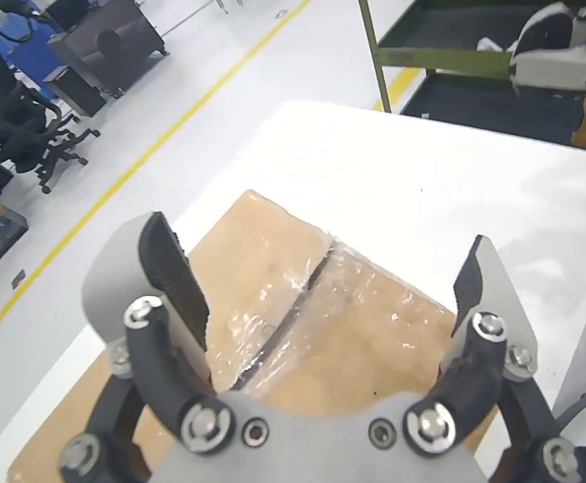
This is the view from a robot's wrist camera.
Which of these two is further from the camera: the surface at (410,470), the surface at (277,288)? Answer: The surface at (277,288).
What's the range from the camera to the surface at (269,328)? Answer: 20.1 cm.
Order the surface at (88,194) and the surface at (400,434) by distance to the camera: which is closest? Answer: The surface at (400,434).
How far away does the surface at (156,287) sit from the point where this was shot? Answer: 9.3 cm.
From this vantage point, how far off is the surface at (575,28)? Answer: 16.8 cm.
